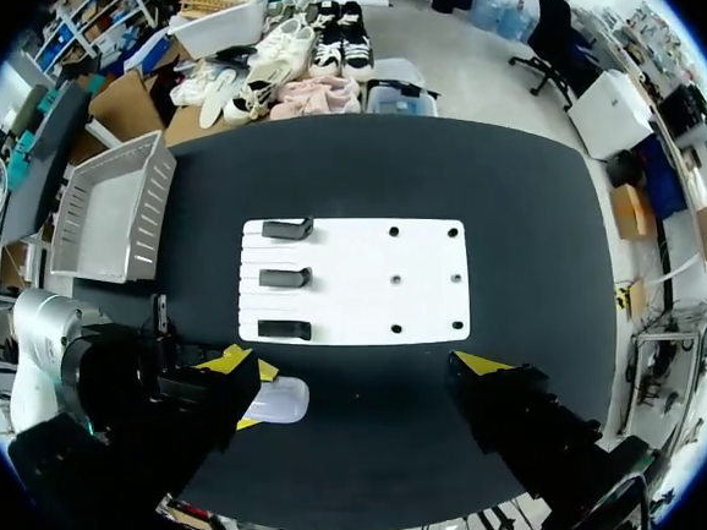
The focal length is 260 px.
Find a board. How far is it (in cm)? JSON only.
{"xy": [361, 252], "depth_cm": 32.3}
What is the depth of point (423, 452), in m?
0.28
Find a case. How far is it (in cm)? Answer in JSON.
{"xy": [281, 402], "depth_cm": 14.1}
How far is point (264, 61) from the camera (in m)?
0.59
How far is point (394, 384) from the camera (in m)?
0.30
